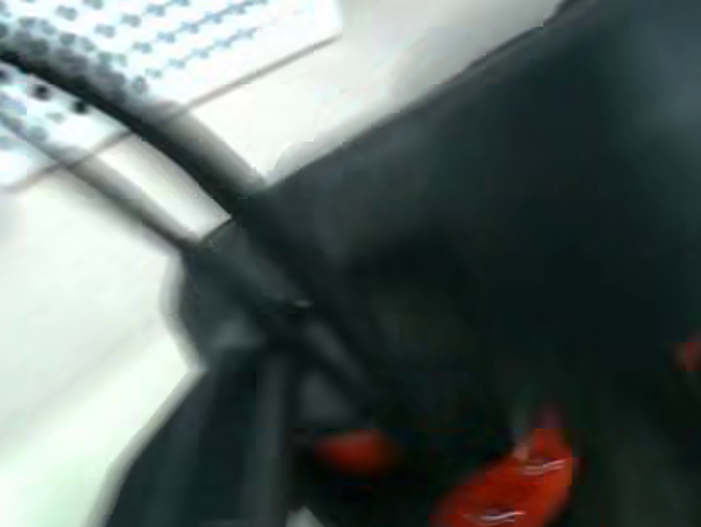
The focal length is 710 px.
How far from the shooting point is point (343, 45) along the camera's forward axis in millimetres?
407

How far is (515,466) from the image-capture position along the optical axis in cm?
12.3

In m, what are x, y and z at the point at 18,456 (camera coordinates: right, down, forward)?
(-0.096, 0.056, 0.205)

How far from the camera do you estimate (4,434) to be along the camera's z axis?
0.215 meters

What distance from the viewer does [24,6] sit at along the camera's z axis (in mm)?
332

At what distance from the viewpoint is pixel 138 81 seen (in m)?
0.372

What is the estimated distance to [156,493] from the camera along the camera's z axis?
0.073 metres

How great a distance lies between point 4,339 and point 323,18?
25.7 cm

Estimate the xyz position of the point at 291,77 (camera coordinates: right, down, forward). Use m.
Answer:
(-0.032, -0.100, 0.387)

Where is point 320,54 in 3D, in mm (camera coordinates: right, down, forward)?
(-17, -118, 405)

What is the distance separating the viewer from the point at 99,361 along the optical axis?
235mm

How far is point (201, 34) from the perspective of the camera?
38.0 cm

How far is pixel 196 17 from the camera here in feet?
1.233
